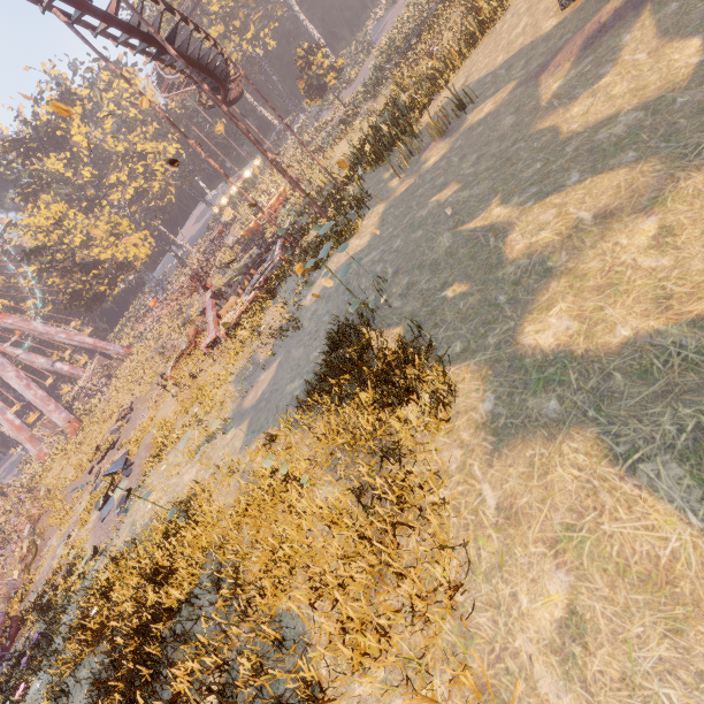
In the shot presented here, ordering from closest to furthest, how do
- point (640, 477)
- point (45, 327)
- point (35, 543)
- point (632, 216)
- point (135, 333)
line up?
point (640, 477) < point (632, 216) < point (35, 543) < point (45, 327) < point (135, 333)

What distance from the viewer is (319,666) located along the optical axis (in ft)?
16.1

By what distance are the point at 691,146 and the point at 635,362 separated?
3971 mm

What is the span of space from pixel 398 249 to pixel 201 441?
31.6ft

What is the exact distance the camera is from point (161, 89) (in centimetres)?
4503

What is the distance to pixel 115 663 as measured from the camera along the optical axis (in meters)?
7.72

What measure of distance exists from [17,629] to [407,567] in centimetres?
2253

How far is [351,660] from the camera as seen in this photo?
4399mm

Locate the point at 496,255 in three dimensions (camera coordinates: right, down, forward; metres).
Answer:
(2.88, -1.92, 7.32)

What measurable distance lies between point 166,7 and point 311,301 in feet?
42.5

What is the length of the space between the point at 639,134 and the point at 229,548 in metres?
10.7

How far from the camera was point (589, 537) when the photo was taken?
11.9 feet

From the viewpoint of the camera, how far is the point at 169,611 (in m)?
7.50

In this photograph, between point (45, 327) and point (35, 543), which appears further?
point (45, 327)

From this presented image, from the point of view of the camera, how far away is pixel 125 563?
35.2ft

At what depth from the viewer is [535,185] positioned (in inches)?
308

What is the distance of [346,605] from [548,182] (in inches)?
335

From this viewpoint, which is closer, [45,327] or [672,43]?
[672,43]

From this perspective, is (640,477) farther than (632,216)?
No

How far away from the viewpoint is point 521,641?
11.7ft

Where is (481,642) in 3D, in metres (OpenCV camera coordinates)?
(1.32, 2.96, 3.78)

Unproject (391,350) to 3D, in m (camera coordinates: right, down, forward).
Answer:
(0.78, -0.04, 7.28)

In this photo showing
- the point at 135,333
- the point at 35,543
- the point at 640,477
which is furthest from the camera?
the point at 135,333
